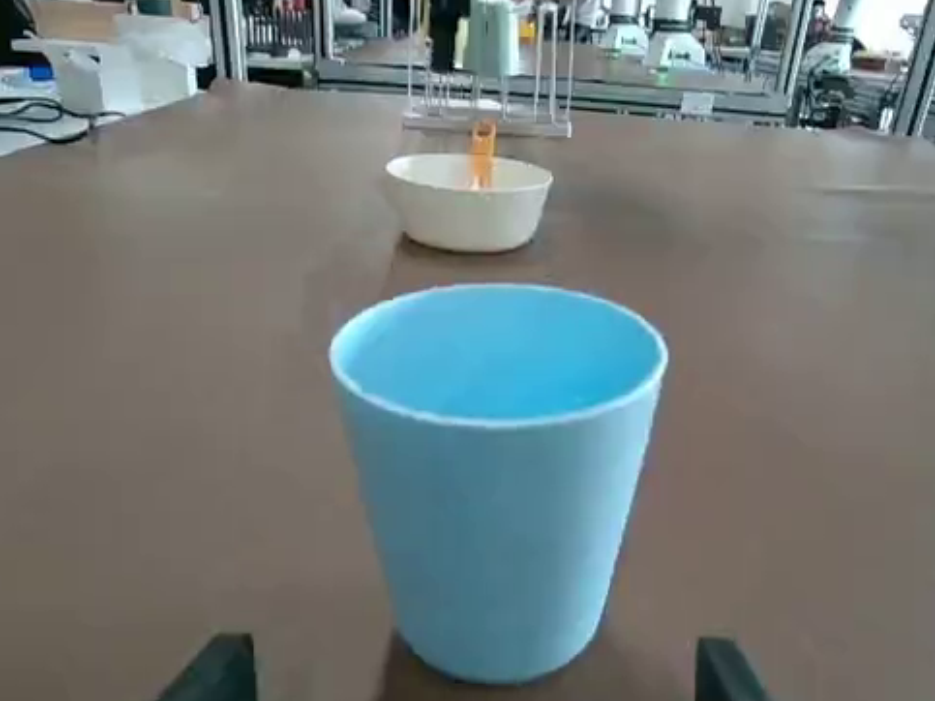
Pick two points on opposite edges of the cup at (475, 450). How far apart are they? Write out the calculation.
Actual size ≈ 10.1 cm
Endpoints: (426, 661), (515, 285)
Apparent size = √((515 - 426)² + (661 - 285)²) = 386 px
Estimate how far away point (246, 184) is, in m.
0.66
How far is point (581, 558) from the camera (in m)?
0.17
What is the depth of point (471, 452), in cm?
14.4
